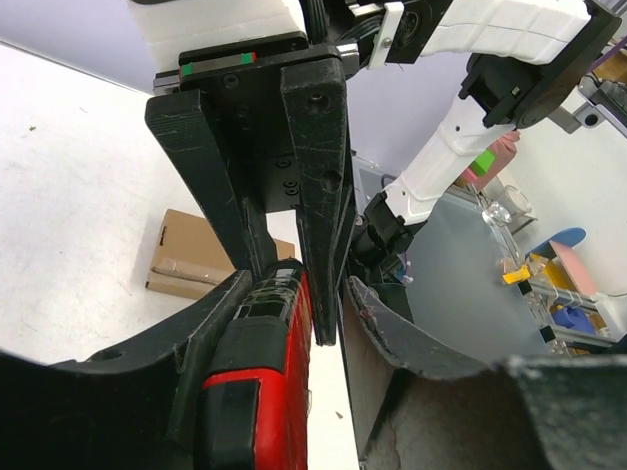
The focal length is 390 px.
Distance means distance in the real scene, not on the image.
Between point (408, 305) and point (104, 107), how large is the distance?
0.599 meters

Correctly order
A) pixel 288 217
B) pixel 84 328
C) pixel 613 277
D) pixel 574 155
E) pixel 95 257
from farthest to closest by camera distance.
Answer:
pixel 574 155
pixel 613 277
pixel 288 217
pixel 95 257
pixel 84 328

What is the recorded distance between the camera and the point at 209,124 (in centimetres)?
14.7

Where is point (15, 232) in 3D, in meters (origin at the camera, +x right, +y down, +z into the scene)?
(-0.339, -0.003, 0.439)

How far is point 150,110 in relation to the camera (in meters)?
0.144

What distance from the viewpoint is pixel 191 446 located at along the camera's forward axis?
0.247 ft

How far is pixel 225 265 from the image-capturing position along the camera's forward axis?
0.484m

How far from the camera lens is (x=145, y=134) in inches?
24.59

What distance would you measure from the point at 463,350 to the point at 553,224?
6.759 feet

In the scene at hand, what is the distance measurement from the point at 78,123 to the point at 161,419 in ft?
2.080

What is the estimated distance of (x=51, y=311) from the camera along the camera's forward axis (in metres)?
0.410

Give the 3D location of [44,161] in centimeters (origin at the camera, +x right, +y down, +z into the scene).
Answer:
(-35.4, -9.7, 50.9)

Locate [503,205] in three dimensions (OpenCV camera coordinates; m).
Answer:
(0.503, -0.078, 1.040)

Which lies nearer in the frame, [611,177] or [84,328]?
[84,328]

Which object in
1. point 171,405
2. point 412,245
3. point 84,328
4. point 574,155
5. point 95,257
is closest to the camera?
point 171,405

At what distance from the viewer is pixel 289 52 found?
14.2 centimetres

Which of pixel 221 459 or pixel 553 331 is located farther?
pixel 553 331

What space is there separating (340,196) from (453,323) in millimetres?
633

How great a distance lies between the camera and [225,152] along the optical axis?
16.0 centimetres

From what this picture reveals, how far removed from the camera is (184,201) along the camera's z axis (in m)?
0.584

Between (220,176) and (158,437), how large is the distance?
4.39 inches

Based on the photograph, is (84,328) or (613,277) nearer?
(84,328)

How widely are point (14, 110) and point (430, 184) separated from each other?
579 mm
